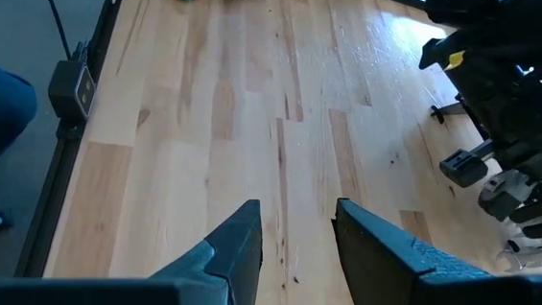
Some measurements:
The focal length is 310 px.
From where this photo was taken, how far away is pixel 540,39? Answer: 27.7 cm
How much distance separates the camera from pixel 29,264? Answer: 27.1 cm
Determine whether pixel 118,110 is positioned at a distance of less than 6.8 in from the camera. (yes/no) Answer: No
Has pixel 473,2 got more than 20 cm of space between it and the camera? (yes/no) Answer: Yes
